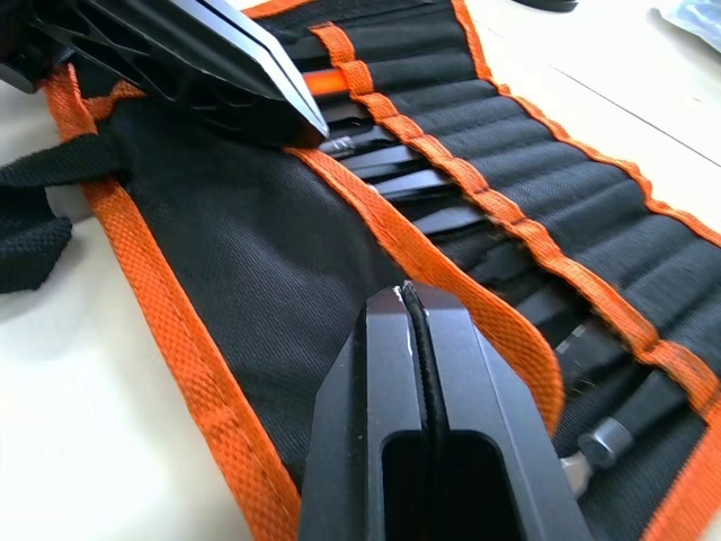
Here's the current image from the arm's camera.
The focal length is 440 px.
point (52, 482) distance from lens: 8.2 centimetres.
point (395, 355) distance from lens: 6.7 centimetres.
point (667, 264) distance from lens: 13.4 centimetres.
